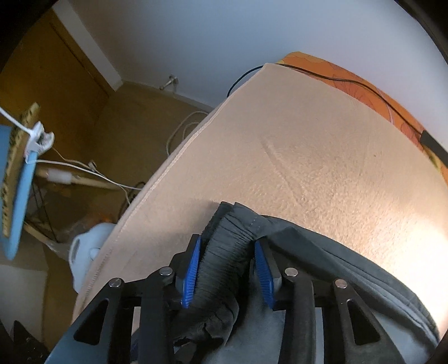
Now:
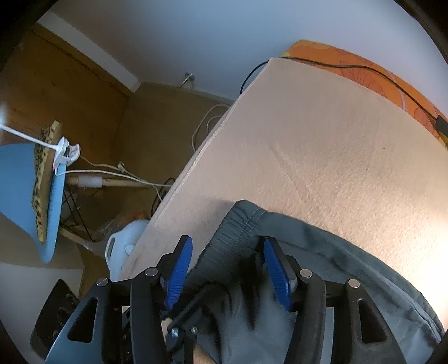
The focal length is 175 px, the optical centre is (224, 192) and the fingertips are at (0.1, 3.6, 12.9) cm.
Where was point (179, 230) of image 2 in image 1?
[153, 231]
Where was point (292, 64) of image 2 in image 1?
[287, 70]
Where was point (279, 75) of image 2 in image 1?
[274, 78]
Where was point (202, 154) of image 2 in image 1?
[186, 147]
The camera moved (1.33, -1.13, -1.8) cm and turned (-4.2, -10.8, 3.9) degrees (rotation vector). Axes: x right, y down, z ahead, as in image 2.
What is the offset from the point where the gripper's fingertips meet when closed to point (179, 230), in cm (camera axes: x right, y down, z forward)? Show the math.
Match in image 1: (153, 231)
Lens distortion: too large to triangulate
Estimated depth: about 15.8 cm
Right of the camera: about -4.3 cm
Down from the camera: about 3.6 cm
Offset = (right, down, depth) - fingertips = (-4.3, 3.6, 15.8) - (0.1, 3.6, 12.9) = (-4.4, 0.0, 2.9) cm
If I closed now, would that point be between the fingertips? no
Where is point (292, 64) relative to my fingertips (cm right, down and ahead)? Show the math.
Match in image 1: (287, 70)
Lens distortion: noticeable, but triangulation still works here
Without the rotation = (287, 70) rotated by (4.2, 10.8, -3.9) degrees = (322, 31)
Shift in y = 31 - 64 = -33 px
Pixels from centre = 31 - 192 = -161 px
Depth = (focal length * move down - pixels from centre * move ahead) / shift = (175 * (-1.13) - (-161) * (-1.8)) / (-33) = (-197.75 - 289.8) / (-33) = -487.55 / (-33) = 14.8 cm
Right of the camera: about 7.8 cm
Down from the camera: about -14.6 cm
Offset = (right, down, depth) - fingertips = (7.8, -14.6, 14.8) - (0.1, 3.6, 12.9) = (7.7, -18.2, 1.9) cm
If I closed now, would that point be between the fingertips? no
